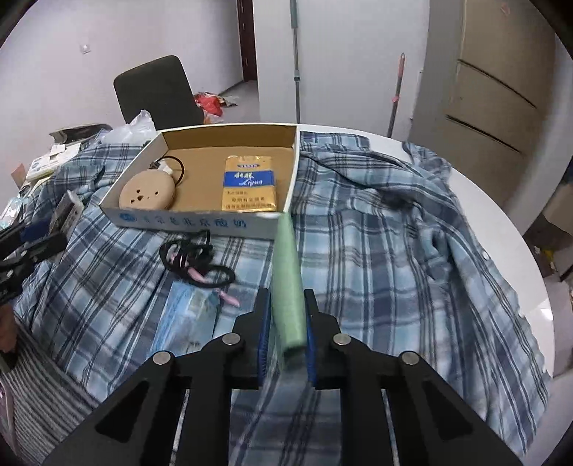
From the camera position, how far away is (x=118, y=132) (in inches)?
13.35

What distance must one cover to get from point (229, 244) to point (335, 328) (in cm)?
15.9

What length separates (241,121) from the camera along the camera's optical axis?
220.8cm

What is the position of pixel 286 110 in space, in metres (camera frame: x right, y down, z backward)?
(0.004, -0.747, -1.245)

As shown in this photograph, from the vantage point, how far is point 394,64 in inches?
33.90

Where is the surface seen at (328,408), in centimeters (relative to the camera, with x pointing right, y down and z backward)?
(3.1, 12.6, -12.6)

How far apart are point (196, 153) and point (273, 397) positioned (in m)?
0.344

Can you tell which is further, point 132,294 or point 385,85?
point 385,85

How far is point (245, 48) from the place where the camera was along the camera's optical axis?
9.362 feet

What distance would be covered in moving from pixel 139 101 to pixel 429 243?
1177 millimetres

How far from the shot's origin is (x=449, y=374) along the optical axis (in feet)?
0.388

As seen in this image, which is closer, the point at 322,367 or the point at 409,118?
the point at 322,367

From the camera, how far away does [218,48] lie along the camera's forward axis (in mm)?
2342

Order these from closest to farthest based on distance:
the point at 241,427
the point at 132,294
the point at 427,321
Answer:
the point at 241,427, the point at 427,321, the point at 132,294

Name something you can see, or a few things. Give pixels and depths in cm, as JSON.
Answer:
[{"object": "yellow-blue packet", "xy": [250, 186], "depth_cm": 22.4}, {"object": "shirt", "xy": [394, 257], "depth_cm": 20.5}, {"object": "blue tissue pack", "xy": [187, 316], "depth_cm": 14.7}, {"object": "green pouch", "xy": [289, 282], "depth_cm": 11.6}]

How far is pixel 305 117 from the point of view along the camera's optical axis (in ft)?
4.129

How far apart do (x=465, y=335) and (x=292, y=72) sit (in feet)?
4.440

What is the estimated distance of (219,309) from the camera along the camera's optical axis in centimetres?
18.0
